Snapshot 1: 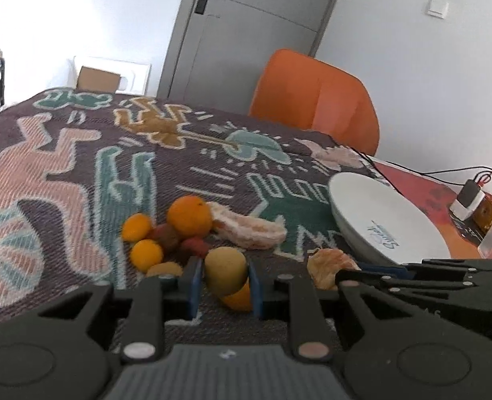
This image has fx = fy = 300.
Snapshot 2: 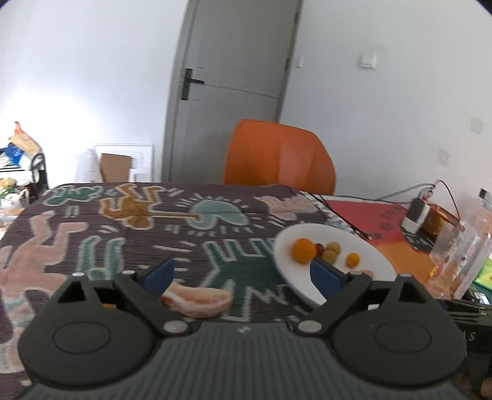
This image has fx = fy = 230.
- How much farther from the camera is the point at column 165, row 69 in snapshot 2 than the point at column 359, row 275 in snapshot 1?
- 112.1 centimeters
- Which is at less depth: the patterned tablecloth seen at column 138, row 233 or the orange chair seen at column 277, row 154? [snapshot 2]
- the patterned tablecloth
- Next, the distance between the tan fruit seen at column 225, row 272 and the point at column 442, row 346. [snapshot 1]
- 9.7 centimeters
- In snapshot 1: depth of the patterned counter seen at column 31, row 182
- 23.4 centimeters
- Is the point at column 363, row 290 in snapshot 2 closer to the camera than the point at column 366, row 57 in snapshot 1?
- yes
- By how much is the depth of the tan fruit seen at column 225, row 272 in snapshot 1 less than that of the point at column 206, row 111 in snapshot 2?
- 143.5 centimeters
